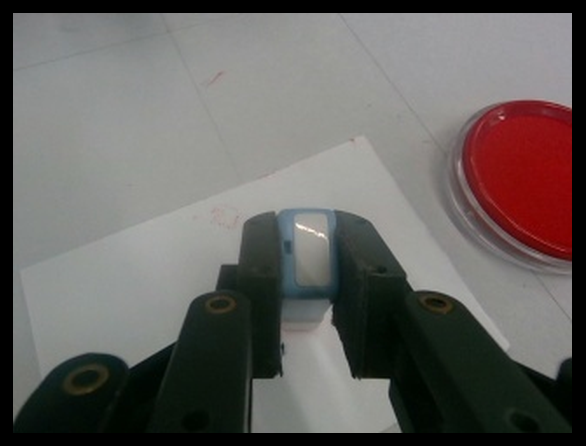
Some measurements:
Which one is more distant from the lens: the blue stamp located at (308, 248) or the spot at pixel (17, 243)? The spot at pixel (17, 243).
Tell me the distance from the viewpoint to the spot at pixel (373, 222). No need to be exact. 16 centimetres.
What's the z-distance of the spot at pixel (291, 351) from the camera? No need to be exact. 13 centimetres.
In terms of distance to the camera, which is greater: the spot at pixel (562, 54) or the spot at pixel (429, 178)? The spot at pixel (562, 54).
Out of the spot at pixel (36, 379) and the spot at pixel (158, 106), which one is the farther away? The spot at pixel (158, 106).
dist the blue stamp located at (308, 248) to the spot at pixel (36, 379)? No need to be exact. 10 centimetres.
